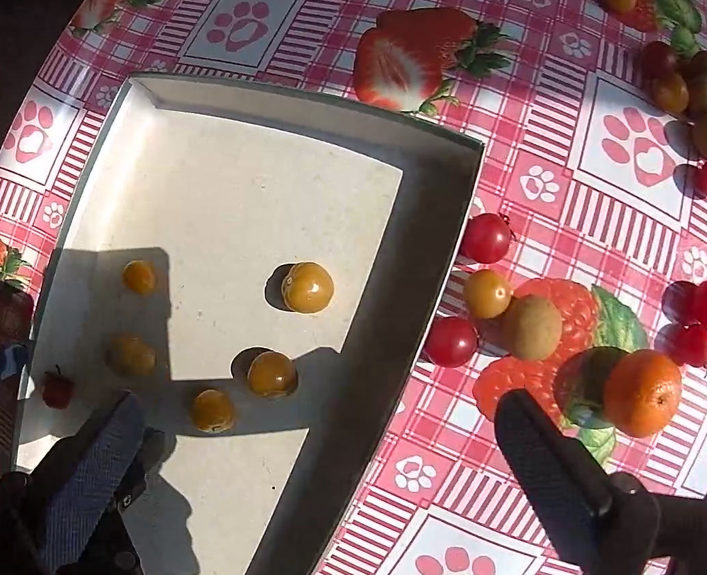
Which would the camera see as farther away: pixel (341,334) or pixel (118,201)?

pixel (118,201)

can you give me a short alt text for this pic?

gripper over small fruits in and around a shallow box

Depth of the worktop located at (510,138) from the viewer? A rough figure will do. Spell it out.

nineteen centimetres

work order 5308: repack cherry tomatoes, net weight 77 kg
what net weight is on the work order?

77 kg

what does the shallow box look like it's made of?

cardboard, probably

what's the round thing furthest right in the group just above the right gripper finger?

an orange citrus fruit, like a mandarin

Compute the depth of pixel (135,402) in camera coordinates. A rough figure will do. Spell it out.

ten centimetres

